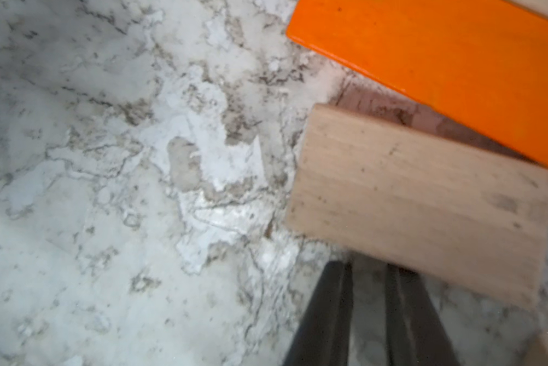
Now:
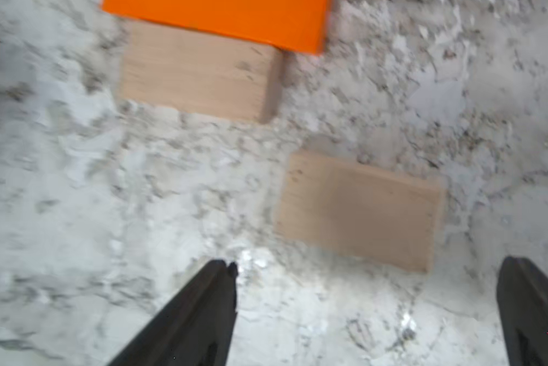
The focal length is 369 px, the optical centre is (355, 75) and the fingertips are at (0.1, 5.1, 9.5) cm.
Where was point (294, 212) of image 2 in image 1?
out of view
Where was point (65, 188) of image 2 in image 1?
[174, 268]
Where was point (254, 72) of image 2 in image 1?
[524, 216]
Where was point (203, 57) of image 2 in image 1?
[434, 174]
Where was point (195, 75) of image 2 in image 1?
[416, 203]
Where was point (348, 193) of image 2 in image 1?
out of view
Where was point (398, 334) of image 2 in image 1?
out of view
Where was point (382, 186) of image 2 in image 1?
out of view
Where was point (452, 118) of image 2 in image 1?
out of view
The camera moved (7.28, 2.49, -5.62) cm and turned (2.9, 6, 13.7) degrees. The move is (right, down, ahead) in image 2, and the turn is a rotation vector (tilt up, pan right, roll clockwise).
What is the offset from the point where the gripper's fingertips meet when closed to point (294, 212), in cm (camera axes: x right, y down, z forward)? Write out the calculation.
Match in image 1: out of view, so can't triangulate
Estimated depth: about 13.5 cm
Right of the camera: about -2.2 cm
Down from the camera: about 4.7 cm
Offset = (right, down, depth) - fingertips = (-2.2, 4.7, 13.5) - (0.1, 5.1, 9.5) = (-2.3, -0.4, 4.0) cm
Would the fingertips close on that exact spot? no
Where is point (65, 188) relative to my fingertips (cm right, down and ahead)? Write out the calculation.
Match in image 1: (174, 268)
Lens distortion: small
With the camera's turn undone = (174, 268) rotated by (-2.9, -6, -13.7) degrees = (176, 350)
Shift in y = 350 - 188 = 162 px
Pixels from centre = 350 - 75 = 275 px
Depth = (focal length * move down - pixels from centre * move ahead) / shift = (369 * 2.49 - 275 * (-5.62)) / 162 = (918.81 - (-1545.5)) / 162 = 2464.31 / 162 = 15.2 cm
Right of the camera: about -12.0 cm
Down from the camera: about 4.4 cm
Offset = (right, down, depth) - fingertips = (-12.0, 4.4, 15.2) - (0.1, 5.1, 9.5) = (-12.1, -0.7, 5.7) cm
Would the fingertips close on that exact spot? no
